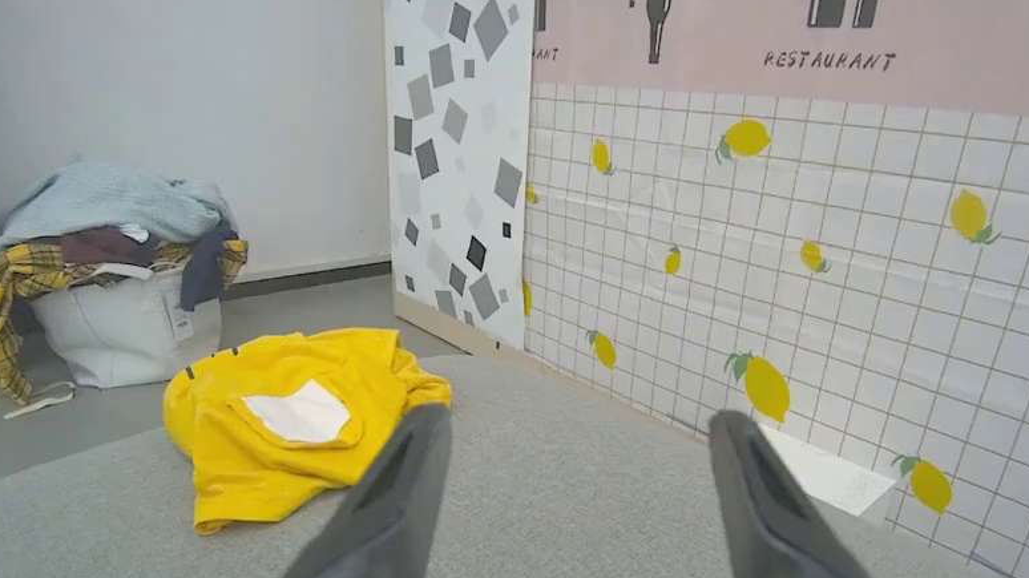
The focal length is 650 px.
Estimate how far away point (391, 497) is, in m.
0.090
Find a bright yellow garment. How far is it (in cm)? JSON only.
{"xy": [263, 472], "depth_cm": 40.3}
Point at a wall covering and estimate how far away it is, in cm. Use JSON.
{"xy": [965, 213], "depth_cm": 75.9}
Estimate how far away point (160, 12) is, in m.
1.520
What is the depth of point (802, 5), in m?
0.832
